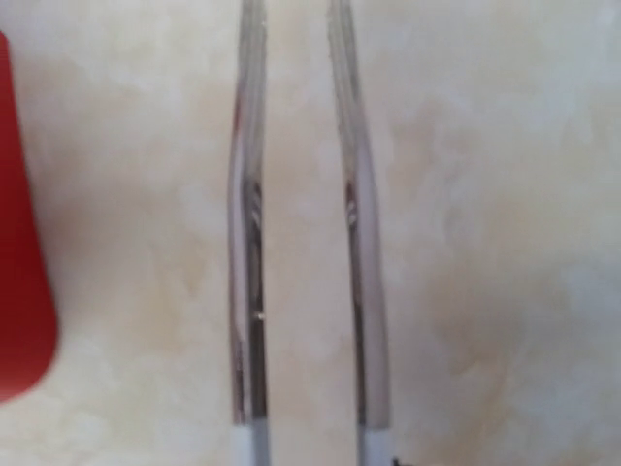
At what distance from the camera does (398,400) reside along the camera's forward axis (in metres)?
0.142

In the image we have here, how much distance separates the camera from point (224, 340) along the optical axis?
155 mm

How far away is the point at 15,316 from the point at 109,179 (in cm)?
6.3

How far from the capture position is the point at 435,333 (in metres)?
0.146

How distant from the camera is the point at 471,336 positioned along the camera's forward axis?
0.473ft

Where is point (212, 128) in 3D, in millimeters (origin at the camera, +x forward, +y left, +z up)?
(180, 35, 39)

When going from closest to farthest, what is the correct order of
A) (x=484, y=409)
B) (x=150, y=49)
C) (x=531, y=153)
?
(x=484, y=409)
(x=531, y=153)
(x=150, y=49)

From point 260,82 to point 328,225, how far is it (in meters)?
0.064

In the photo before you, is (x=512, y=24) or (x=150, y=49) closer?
(x=512, y=24)

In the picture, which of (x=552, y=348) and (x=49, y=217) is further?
(x=49, y=217)

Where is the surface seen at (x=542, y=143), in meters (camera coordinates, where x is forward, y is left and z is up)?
(0.160, -0.082, 0.031)

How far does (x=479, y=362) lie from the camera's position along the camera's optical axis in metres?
0.141

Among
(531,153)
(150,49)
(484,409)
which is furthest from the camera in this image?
(150,49)

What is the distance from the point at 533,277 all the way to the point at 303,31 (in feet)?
0.413

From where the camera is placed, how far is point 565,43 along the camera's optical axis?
17.1cm

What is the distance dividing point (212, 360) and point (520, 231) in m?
0.107

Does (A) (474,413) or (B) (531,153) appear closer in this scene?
(A) (474,413)

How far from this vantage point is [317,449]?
0.140 metres

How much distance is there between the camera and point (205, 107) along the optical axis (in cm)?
18.4

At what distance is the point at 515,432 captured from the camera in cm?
13.4

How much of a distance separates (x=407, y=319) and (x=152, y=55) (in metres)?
0.147

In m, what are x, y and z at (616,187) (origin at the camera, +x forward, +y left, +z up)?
(0.151, -0.105, 0.015)

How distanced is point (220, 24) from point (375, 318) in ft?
0.443
